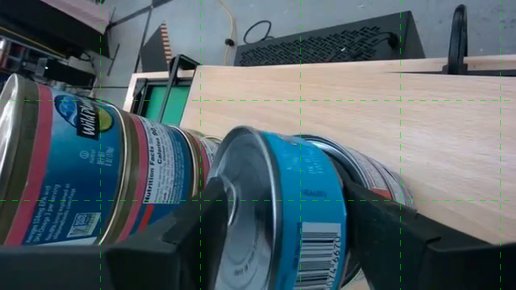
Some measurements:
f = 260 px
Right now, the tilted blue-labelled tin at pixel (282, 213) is 1.0 inches from the gripper tips.
